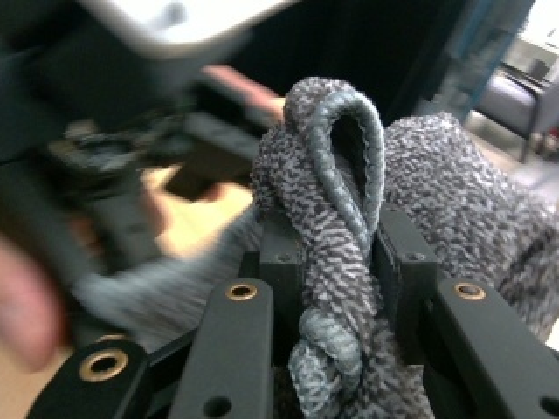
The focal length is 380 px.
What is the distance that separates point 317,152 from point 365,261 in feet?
0.088

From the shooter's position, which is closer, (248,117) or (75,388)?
(75,388)

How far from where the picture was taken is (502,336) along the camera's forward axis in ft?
0.188

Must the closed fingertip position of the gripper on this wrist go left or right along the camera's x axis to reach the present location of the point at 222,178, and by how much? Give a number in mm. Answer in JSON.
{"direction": "left", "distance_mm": 38}

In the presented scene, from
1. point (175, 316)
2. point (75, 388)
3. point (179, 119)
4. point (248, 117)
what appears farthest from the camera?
point (248, 117)

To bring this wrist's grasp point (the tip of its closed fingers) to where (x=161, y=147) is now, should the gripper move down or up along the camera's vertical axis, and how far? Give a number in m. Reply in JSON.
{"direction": "up", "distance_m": 0.026}

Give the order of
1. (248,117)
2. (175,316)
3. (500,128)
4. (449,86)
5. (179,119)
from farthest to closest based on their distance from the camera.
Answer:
(500,128)
(449,86)
(248,117)
(179,119)
(175,316)

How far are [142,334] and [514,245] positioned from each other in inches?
4.13

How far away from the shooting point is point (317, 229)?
0.084m

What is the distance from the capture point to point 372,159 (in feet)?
0.291

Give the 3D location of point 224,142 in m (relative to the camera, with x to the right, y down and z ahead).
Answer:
(-0.020, -0.024, 0.140)

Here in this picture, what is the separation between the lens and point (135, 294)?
0.368 ft

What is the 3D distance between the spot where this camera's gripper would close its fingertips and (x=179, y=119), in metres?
0.062

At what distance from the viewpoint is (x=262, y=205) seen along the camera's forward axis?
104mm

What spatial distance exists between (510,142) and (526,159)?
27.9 centimetres

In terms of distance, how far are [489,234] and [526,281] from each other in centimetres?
1.6

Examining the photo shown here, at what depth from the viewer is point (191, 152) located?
0.138 m

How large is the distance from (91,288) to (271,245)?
0.183 ft

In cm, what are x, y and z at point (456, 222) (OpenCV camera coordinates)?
(4.5, 0.3, 9.4)

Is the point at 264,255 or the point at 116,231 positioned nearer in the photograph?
the point at 264,255

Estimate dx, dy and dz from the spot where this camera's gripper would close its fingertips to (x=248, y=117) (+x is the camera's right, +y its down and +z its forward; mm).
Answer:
(-27, -43, 41)

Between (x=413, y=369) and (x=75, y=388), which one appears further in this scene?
(x=413, y=369)

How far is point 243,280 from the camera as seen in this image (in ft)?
0.244

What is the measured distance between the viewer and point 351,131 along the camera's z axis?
0.306 feet

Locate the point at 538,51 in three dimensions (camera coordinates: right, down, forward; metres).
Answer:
(2.281, -1.391, 3.183)

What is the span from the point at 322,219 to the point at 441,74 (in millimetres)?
1467

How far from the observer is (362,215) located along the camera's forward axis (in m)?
0.087
